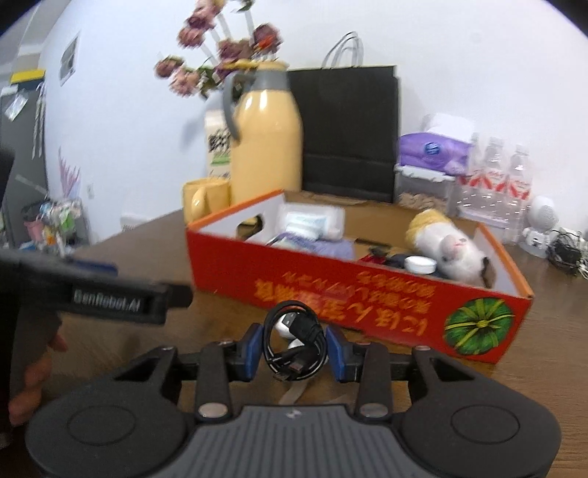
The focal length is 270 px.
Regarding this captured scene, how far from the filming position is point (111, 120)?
0.96 metres

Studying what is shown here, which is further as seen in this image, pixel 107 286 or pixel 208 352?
pixel 107 286

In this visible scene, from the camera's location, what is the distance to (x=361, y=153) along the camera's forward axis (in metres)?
0.50

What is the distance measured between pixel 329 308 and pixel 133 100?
1191 millimetres

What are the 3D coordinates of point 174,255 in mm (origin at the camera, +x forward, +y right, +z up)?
(378, -178, 14)

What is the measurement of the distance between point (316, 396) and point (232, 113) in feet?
1.40

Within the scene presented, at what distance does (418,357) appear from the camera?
0.264 ft

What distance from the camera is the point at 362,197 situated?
53.3 centimetres

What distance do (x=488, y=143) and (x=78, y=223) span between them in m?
2.07

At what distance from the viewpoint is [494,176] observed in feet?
1.44

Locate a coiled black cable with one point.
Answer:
(294, 344)

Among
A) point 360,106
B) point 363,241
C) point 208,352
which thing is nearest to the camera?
point 208,352

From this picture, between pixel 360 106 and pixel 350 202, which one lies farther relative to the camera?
pixel 360 106

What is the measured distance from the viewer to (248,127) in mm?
423

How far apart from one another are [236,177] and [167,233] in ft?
0.53

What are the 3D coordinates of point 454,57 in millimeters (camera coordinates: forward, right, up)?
(397, 356, 464)

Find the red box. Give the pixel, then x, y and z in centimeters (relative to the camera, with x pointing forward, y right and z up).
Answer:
(368,294), at (20.7, 5.7, -2.3)

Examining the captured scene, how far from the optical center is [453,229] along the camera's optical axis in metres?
0.26

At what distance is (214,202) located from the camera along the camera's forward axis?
486mm
